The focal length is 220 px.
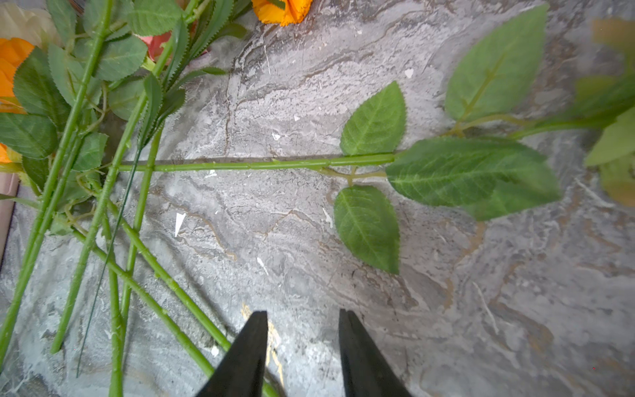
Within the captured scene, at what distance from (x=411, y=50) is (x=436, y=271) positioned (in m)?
0.129

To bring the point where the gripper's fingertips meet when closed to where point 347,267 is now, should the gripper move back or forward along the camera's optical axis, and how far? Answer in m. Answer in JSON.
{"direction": "forward", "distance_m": 0.042}

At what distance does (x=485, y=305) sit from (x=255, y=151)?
16.6cm

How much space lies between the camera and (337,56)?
161mm

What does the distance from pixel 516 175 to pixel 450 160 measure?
0.087 feet

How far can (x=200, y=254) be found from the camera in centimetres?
17.5

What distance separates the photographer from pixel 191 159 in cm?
19.4

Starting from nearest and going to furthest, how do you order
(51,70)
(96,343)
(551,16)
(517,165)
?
(517,165) → (551,16) → (51,70) → (96,343)

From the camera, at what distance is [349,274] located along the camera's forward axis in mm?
136

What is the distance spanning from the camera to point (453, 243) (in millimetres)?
120

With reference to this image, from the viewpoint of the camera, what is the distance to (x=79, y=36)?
16.5 cm

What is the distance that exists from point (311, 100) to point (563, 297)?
0.170 m

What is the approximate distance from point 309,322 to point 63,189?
0.246 meters

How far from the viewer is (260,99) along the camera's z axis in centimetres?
17.8

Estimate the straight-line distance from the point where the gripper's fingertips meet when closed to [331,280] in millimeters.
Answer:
46

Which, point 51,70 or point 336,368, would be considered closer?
point 336,368

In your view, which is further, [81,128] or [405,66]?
[81,128]

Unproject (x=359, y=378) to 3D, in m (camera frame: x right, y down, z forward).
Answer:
(0.016, 0.051, 0.067)

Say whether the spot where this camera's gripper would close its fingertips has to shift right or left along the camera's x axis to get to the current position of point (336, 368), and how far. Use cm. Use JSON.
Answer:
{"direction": "right", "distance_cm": 1.8}

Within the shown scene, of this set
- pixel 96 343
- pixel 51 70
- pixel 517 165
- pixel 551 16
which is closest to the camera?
pixel 517 165

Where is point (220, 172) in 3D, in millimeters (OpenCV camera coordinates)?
(-68, -18, 181)

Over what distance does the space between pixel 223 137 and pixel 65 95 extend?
137mm

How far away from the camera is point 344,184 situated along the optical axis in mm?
145

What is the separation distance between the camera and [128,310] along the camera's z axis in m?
0.182

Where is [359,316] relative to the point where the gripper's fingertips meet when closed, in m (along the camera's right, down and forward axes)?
(0.031, 0.015, 0.035)

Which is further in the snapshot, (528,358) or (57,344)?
(57,344)

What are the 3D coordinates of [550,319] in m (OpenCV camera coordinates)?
(0.115, 0.054, 0.103)
